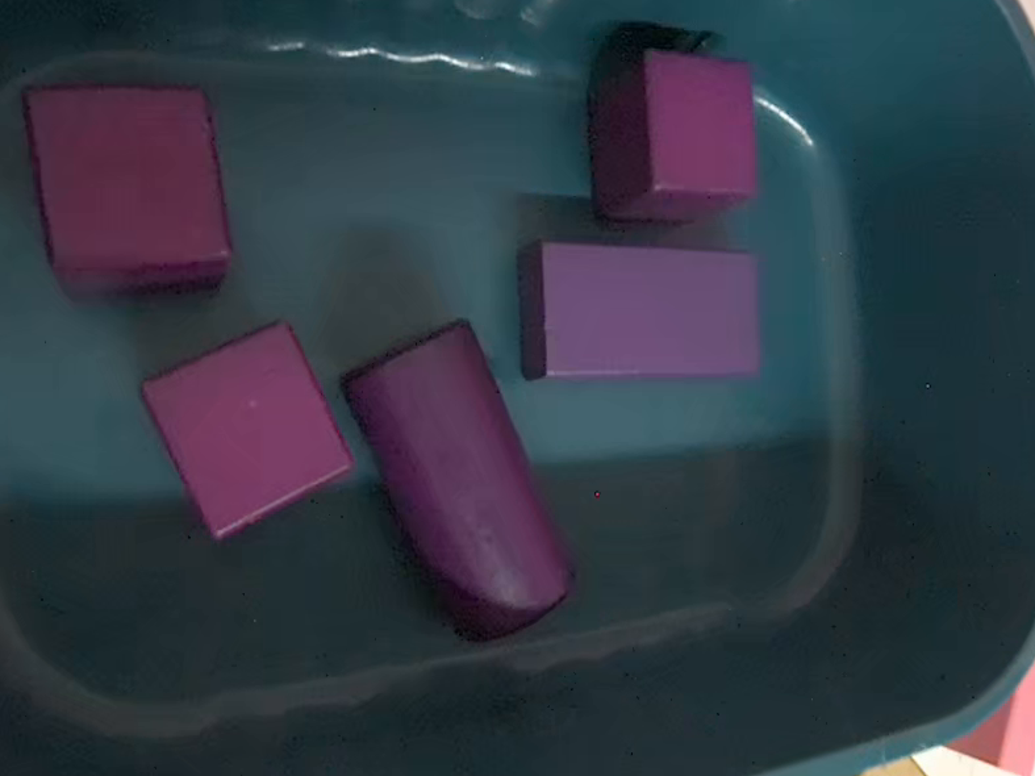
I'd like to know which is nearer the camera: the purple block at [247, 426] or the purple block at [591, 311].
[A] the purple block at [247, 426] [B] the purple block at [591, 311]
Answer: A
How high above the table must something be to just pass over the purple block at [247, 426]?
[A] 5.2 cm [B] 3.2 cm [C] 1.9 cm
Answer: B
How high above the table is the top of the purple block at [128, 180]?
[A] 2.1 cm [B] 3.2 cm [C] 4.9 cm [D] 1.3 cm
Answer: B
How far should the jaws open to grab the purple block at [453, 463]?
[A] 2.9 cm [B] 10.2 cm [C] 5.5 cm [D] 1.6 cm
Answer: A
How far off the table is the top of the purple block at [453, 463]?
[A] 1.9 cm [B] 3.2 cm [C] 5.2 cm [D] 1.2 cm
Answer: B
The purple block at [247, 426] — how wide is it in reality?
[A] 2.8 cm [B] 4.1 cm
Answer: A
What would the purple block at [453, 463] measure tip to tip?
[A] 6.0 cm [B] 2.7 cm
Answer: A
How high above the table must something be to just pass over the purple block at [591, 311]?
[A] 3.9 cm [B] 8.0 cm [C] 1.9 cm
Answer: C
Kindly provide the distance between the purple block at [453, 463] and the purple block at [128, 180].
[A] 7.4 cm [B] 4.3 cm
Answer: A
